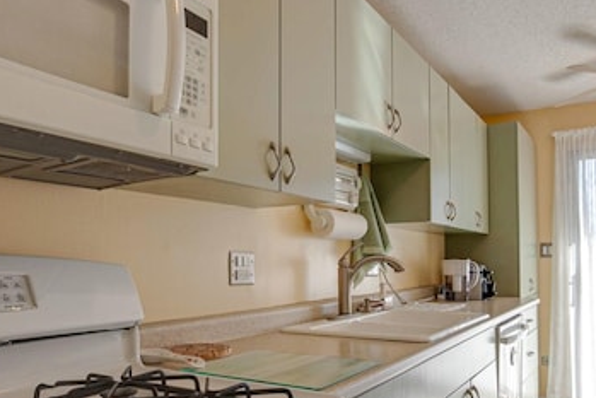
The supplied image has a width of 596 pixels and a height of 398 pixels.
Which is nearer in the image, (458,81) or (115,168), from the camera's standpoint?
(115,168)

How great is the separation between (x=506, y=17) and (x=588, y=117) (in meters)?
1.76

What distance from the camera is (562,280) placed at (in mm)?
3678

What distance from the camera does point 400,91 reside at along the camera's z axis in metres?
2.18

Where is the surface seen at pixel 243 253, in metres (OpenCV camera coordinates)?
(-0.18, 0.19, 1.70)

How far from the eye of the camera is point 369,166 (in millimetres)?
2651

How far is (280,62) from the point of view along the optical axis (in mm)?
1445

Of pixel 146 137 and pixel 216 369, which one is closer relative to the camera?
pixel 146 137

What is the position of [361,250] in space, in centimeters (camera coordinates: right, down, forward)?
(29, 23, 222)

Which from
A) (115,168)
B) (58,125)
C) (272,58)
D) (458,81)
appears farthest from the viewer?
(458,81)

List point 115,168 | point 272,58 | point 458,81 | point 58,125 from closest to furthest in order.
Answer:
point 58,125, point 115,168, point 272,58, point 458,81

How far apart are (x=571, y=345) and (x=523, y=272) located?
0.79 metres

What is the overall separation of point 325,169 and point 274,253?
0.43 meters

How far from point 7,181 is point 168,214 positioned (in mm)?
420

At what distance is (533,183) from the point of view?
384 cm

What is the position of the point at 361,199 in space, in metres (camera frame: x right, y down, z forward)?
(0.30, 0.01, 2.35)

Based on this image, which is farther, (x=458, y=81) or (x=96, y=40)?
(x=458, y=81)

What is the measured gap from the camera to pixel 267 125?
1.36 m

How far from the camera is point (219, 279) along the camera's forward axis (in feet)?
5.21

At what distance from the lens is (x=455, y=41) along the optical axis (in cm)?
286

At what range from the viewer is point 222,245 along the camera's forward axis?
162 cm

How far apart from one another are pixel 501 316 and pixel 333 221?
3.06 feet

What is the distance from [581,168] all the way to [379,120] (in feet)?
8.26
